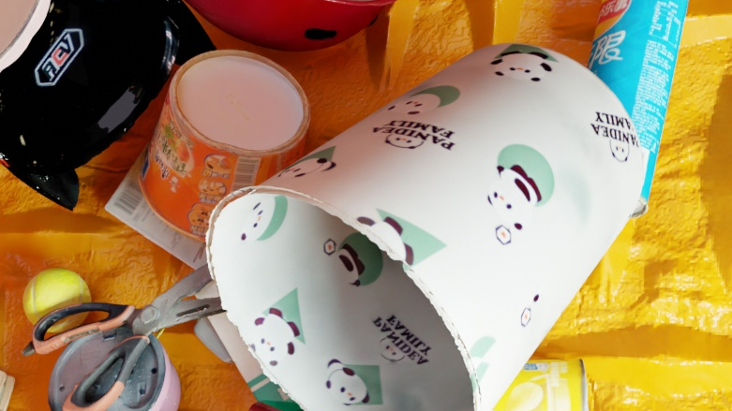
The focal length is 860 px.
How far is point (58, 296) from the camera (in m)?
0.81
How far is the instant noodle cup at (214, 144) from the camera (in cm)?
75.9
